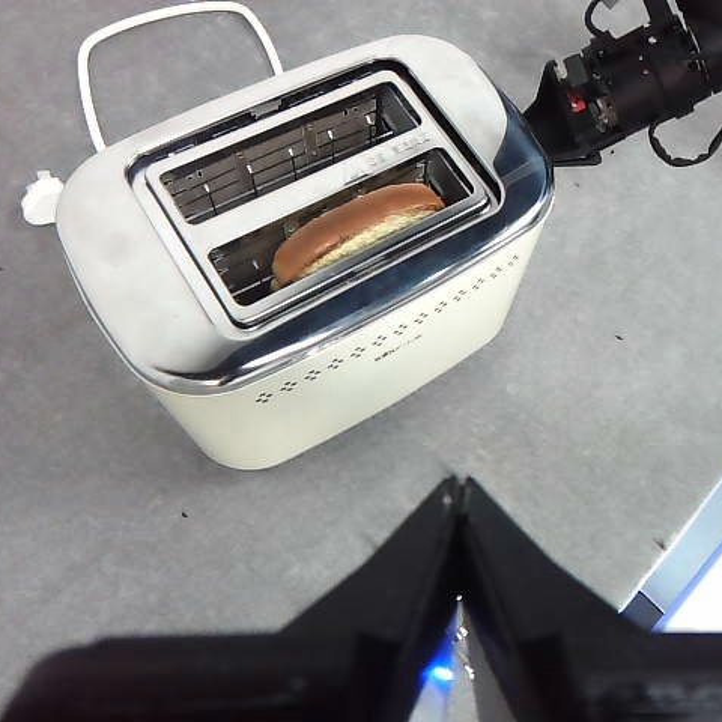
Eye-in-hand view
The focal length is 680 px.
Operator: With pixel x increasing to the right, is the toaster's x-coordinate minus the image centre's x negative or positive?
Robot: Negative
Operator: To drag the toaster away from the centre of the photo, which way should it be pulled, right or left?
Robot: Left
